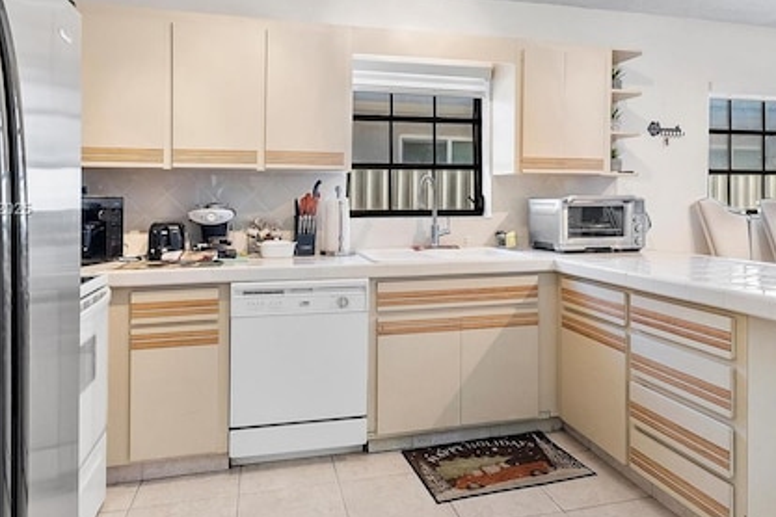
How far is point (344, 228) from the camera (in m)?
3.020
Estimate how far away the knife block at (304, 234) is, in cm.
297.7
